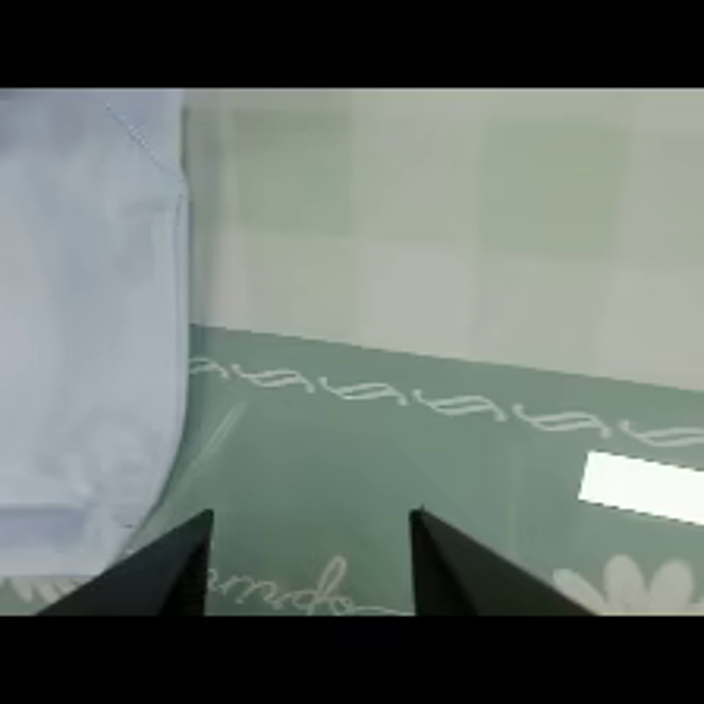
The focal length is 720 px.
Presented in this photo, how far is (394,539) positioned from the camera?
30.2cm

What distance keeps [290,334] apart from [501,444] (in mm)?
87

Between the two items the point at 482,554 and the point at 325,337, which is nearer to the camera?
the point at 482,554

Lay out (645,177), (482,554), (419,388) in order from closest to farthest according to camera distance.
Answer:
1. (482,554)
2. (645,177)
3. (419,388)

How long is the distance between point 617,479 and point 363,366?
0.323 ft

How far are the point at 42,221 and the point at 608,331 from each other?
8.12 inches

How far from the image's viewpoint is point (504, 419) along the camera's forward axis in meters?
0.26

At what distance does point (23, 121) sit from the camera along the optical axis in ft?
0.83

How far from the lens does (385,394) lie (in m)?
0.27

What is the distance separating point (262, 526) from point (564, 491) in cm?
13.0

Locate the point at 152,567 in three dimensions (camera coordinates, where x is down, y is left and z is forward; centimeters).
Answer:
(3.7, 3.2, 15.3)

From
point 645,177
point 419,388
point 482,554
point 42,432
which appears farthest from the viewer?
point 42,432

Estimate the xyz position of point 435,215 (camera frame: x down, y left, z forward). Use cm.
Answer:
(-5.6, -4.1, 22.9)

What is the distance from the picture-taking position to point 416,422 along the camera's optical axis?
0.884ft

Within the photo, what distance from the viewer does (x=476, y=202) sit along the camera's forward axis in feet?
0.73

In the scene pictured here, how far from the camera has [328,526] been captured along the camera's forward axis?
310mm

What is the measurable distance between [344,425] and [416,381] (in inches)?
1.41

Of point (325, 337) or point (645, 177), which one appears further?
point (325, 337)

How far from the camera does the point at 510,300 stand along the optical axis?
235mm

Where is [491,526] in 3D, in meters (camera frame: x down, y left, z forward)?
(0.053, -0.073, 0.282)

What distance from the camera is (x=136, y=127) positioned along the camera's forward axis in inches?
9.57

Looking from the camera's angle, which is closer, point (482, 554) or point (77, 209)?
point (482, 554)

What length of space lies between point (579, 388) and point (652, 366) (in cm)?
2.3
